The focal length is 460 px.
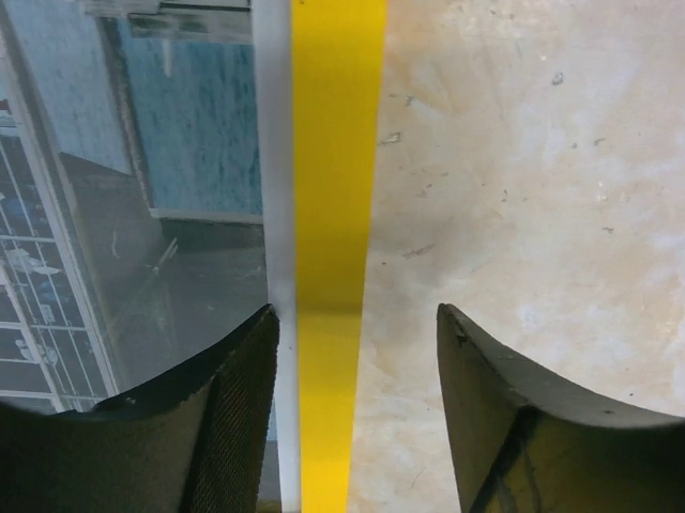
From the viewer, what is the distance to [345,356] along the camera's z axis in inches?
6.70

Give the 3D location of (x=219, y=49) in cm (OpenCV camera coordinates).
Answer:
(-3.1, -5.3, 11.8)

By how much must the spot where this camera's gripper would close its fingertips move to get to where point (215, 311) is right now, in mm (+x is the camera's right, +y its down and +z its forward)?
(-50, 0, 16)

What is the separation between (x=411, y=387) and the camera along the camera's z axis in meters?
0.19

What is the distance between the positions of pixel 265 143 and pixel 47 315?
0.11 m

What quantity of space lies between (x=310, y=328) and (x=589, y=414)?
10.6 centimetres

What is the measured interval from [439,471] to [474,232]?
0.13 m

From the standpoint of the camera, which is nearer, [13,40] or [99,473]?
[99,473]

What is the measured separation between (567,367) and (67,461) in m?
0.17

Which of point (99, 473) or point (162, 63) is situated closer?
point (99, 473)

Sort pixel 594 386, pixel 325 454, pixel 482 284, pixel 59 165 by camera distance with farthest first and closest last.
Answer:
1. pixel 325 454
2. pixel 594 386
3. pixel 482 284
4. pixel 59 165

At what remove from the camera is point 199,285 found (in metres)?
0.16

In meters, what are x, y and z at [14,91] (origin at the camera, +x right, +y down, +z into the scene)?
(-0.086, -0.043, 0.123)

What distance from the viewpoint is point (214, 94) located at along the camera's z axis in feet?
0.41

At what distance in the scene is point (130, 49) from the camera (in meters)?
0.12

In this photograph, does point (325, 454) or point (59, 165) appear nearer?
point (59, 165)

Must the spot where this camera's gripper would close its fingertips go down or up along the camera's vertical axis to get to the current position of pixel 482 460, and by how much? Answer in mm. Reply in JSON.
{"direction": "down", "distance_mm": 21}

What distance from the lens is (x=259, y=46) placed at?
0.381 ft

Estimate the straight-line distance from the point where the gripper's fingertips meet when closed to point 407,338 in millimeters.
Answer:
31

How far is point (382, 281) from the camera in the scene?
15.8cm

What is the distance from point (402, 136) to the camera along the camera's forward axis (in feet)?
0.43

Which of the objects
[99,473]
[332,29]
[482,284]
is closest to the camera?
[99,473]

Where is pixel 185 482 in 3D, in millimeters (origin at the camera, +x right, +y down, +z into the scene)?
(-24, 35, 71)

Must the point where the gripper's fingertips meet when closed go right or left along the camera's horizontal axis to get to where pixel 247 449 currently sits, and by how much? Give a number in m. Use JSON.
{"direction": "left", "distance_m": 0.027}

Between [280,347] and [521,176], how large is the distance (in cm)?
10.1

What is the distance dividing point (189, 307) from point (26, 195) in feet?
0.20

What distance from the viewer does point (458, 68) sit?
119 millimetres
